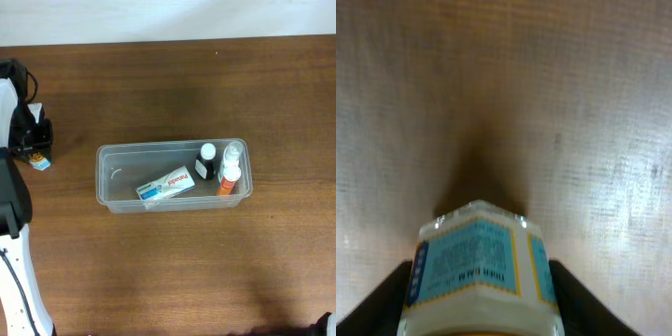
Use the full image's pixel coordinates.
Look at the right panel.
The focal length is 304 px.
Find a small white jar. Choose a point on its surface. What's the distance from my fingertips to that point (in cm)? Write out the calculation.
Where the fingertips would meet: pixel (481, 276), depth ≈ 9.5 cm
Small white jar: pixel (479, 275), depth ≈ 6.8 cm
Ahead = object depth - fingertip depth = 6.8 - 9.5 = -2.7 cm
Right of the fingertips ≈ 0.0 cm
Down from the fingertips ≈ -1.0 cm
Straight-line distance = √(ahead² + right² + down²) = √((-2.7)² + 0.0² + (-1.0)²) = 2.9 cm
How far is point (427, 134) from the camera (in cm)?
8.5
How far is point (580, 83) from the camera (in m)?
0.076
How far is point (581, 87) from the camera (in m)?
0.077
